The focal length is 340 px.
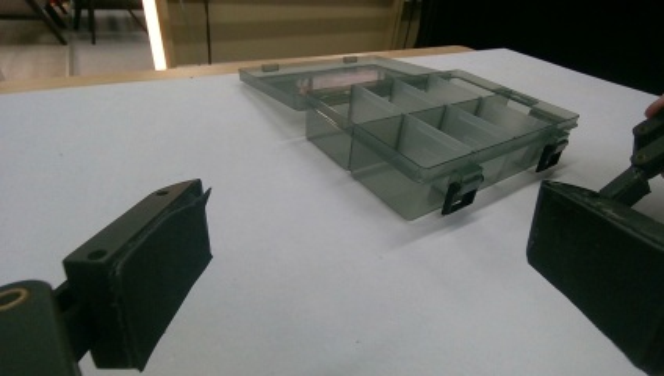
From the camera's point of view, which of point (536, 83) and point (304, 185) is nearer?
point (304, 185)

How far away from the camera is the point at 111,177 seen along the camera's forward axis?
0.740 feet

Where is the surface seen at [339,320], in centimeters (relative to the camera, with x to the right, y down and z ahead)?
(0.3, 6.2, 15.9)

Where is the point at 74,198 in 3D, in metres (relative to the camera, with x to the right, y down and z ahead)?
(-0.158, 0.006, 0.206)

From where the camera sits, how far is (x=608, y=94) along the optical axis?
1.592ft

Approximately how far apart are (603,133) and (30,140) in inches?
21.09

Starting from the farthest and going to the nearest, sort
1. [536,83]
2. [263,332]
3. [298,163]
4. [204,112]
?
[536,83]
[204,112]
[298,163]
[263,332]

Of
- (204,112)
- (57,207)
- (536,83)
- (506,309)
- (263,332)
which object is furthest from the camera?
(536,83)

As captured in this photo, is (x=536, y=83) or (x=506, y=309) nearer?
(x=506, y=309)

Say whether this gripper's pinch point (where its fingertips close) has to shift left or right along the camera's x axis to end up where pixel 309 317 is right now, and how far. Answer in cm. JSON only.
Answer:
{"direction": "left", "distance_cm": 2.0}

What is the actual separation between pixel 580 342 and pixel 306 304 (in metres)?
0.13

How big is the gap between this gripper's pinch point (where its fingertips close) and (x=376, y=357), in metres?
0.07

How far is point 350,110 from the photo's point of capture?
305 mm

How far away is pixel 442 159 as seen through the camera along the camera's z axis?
236 mm

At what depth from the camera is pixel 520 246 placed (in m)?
0.21

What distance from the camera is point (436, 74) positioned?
34.7 cm

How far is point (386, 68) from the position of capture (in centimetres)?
47.3

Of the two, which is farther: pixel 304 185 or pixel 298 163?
pixel 298 163

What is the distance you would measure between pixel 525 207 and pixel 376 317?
0.500 ft

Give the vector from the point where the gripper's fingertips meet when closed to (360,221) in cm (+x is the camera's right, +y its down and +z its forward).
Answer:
(0.9, 1.4, 10.2)

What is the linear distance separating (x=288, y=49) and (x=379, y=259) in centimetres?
165.0

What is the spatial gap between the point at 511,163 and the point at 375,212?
0.379 ft

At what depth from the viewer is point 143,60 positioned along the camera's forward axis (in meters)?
2.43

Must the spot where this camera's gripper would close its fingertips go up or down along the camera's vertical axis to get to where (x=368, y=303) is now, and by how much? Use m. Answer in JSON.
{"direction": "down", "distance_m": 0.049}

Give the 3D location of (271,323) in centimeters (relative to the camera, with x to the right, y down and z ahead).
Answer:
(-2.7, 6.2, 15.4)

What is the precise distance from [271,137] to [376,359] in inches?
7.89

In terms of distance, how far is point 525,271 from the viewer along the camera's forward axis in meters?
0.20
